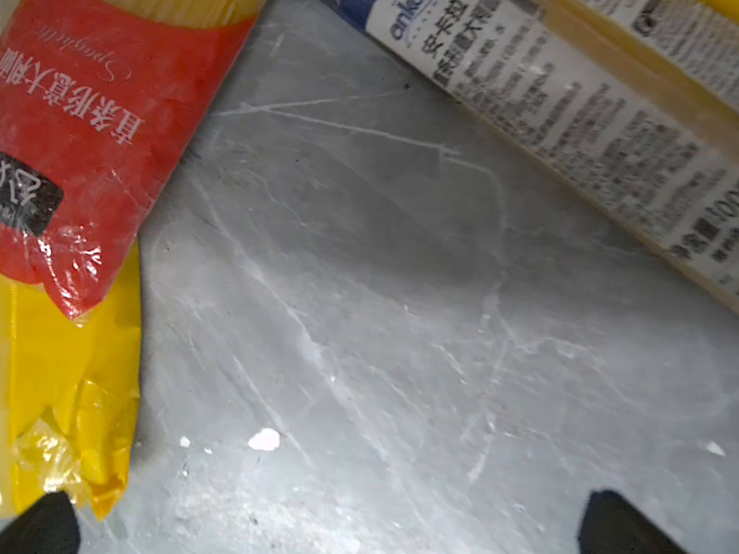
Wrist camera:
Q1. Along the tool's pointing axis, how far past the tip is the red-banded bag at pixel x=83, y=99? (in centimetres) A rough figure will do.
A1. 12 centimetres.

Q2. Calculate the gripper-frame translation, excluding approach, that aligns the gripper with the red-banded bag at pixel x=83, y=99. (in centimetres) A rough figure will do.
A2. 8 centimetres to the left, 4 centimetres up.

Q3. Figure out the distance from the fingertips to the white-labelled bag at pixel x=590, y=99. (in centimetres) A rough figure will do.
A3. 16 centimetres.

